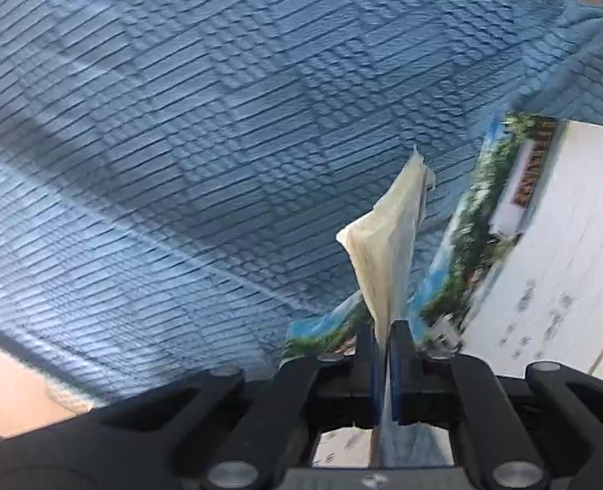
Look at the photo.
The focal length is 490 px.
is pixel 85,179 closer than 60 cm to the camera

yep

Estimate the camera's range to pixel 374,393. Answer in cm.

It's roughly 9.1 cm from the lens.

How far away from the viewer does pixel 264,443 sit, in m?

It's about 0.067 m away.

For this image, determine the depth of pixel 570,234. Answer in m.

That's 0.229 m.

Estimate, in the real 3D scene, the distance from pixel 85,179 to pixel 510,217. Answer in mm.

Roughly 351 mm in a straight line.

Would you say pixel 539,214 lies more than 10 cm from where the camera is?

yep

